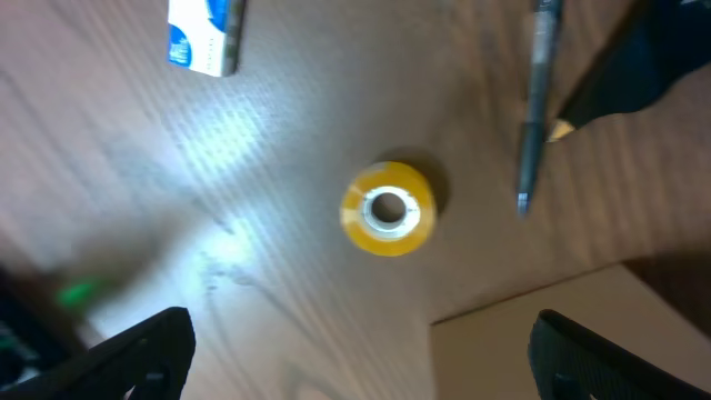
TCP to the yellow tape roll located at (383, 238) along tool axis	11.8 cm
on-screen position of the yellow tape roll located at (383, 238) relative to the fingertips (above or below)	above
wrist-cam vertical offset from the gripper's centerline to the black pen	up by 6.0 cm
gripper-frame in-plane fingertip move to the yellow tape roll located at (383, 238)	right by 1.6 cm, then down by 4.6 cm
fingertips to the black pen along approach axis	13.1 cm
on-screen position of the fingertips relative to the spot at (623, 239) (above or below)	below
